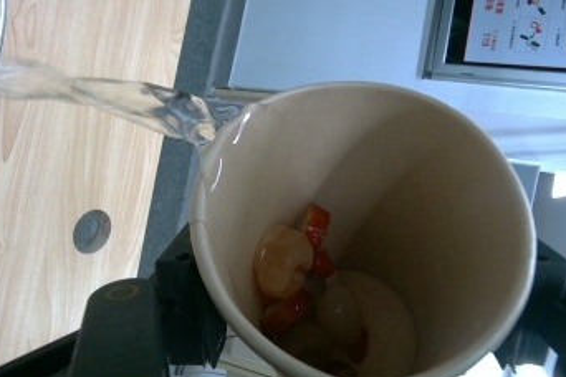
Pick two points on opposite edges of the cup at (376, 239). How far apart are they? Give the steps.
Real size ≈ 6.7 cm
Edges: (192, 239), (533, 239)
Size in the image = 533 - 192 = 341 px
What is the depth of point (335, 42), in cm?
150.5
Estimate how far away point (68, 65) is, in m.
0.336
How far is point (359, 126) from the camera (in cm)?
10.5
